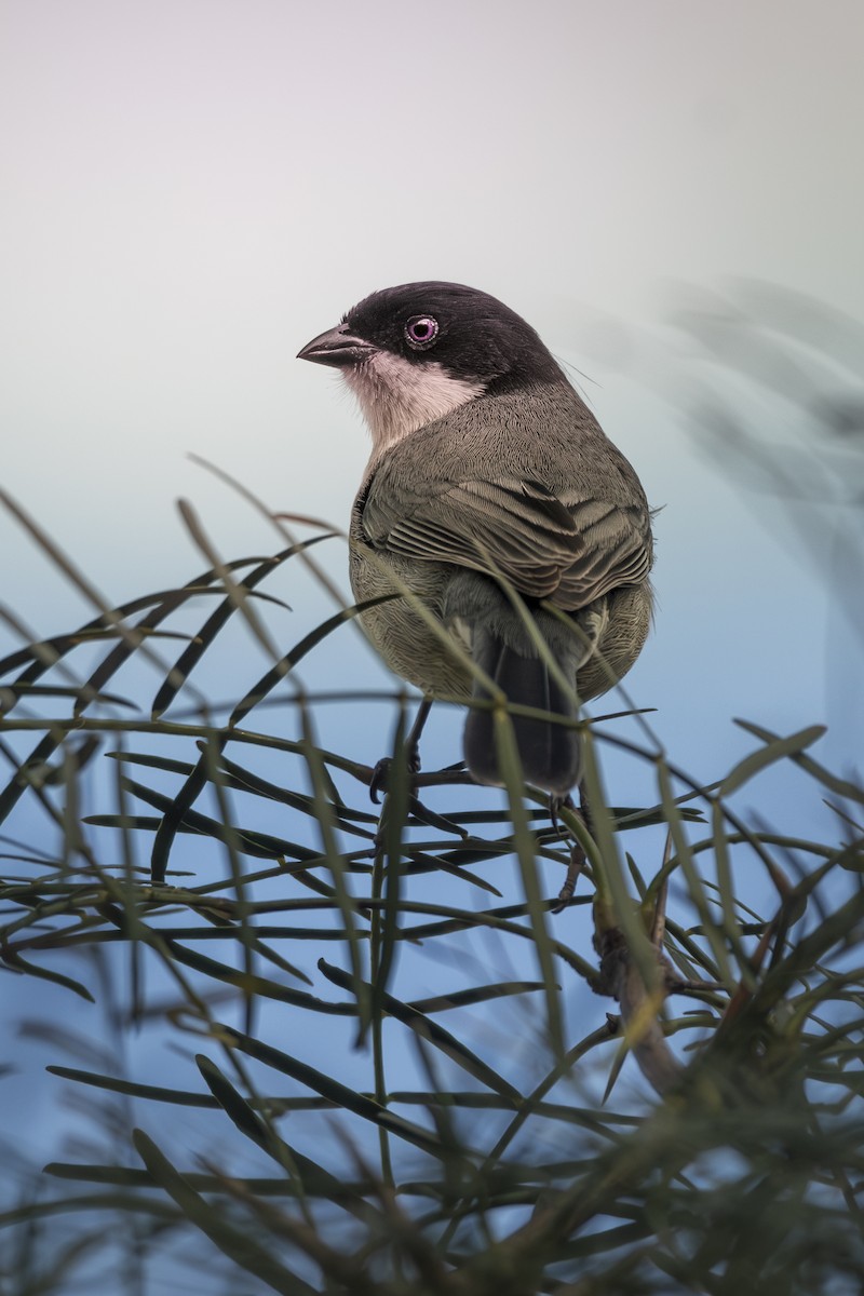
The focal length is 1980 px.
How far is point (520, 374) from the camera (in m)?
0.329
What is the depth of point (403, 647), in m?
0.249
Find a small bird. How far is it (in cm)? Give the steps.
Position in the image: (488, 518)
Edge pixels: (415, 285), (574, 783)
Span in pixels = sqrt((574 - 415)^2 + (783 - 285)^2) = 523 px
Actual span ≈ 6.8 cm
Distance = focal length * actual span / span in pixels = 1980 * 6.8 / 523 = 25.7 cm
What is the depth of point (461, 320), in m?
0.331
